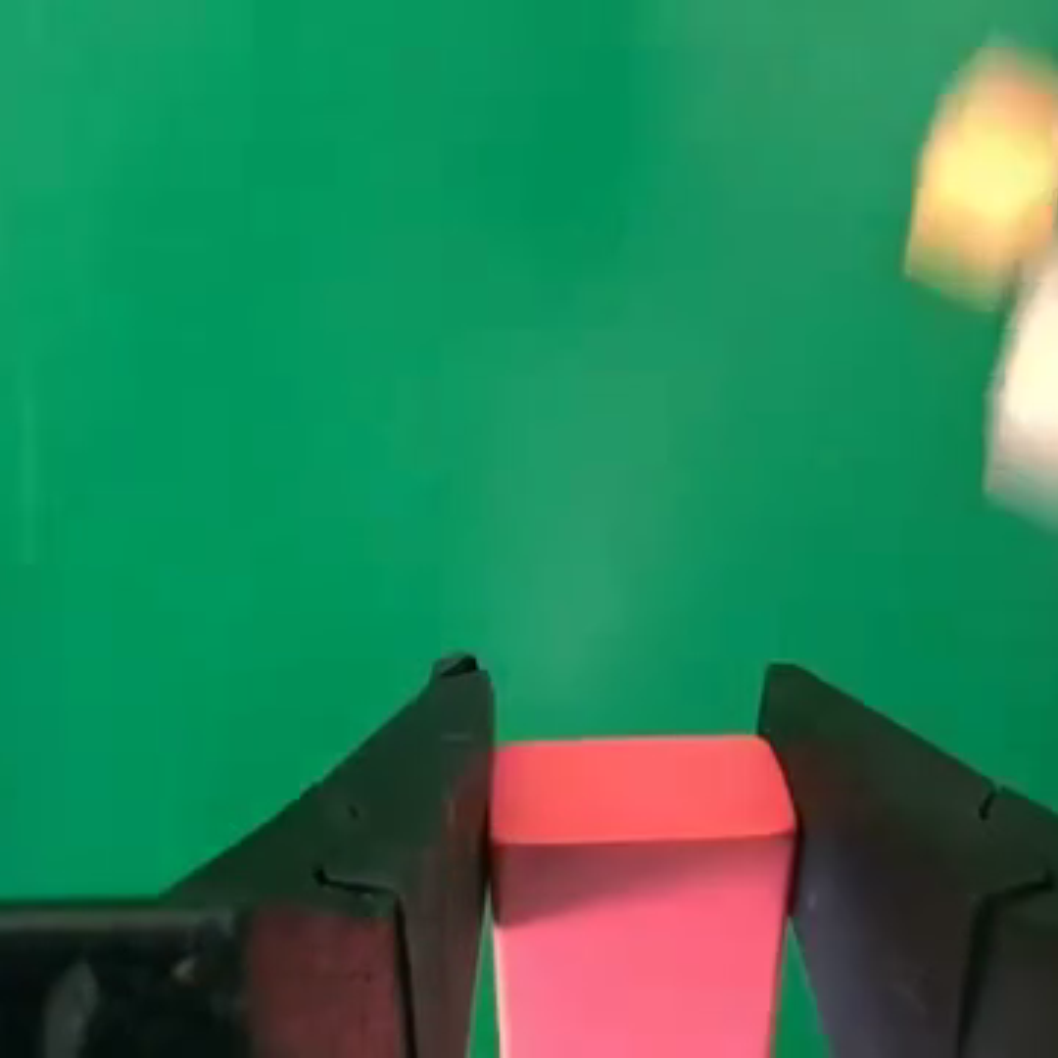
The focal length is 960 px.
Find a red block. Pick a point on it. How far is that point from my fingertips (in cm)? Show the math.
Where the fingertips would meet: pixel (631, 704), depth ≈ 11.0 cm
Red block: pixel (639, 886), depth ≈ 9.0 cm
Forward = object depth − fingertip depth = 9.0 − 11.0 = -2.0 cm
Right of the fingertips ≈ -0.1 cm
Down from the fingertips ≈ 1.4 cm
Distance = √(forward² + right² + down²) = √((-2.0)² + (-0.1)² + 1.4²) = 2.4 cm
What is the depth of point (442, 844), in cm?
7.0
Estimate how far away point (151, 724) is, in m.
0.24
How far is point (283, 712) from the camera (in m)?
0.24
